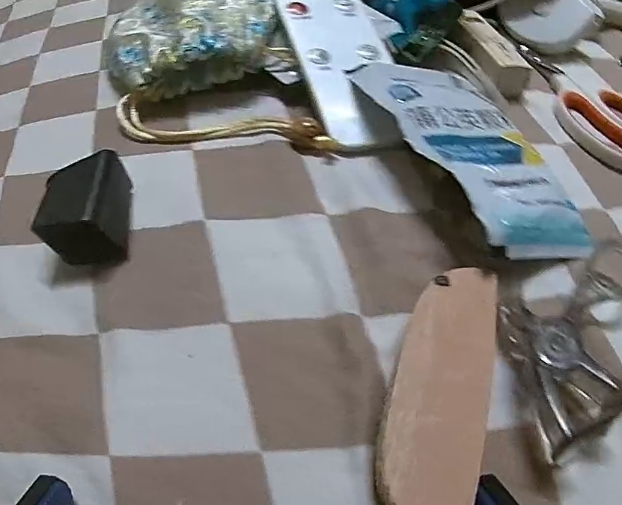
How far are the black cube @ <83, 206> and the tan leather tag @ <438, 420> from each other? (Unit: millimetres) approx. 114 mm
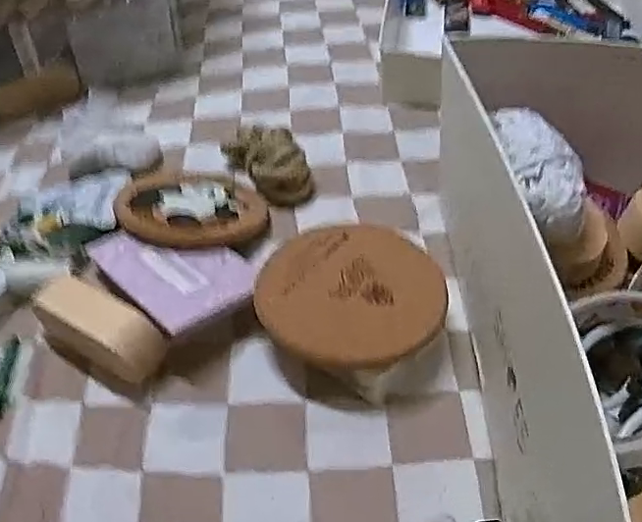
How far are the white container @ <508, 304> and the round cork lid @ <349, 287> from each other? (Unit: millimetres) approx. 82 mm
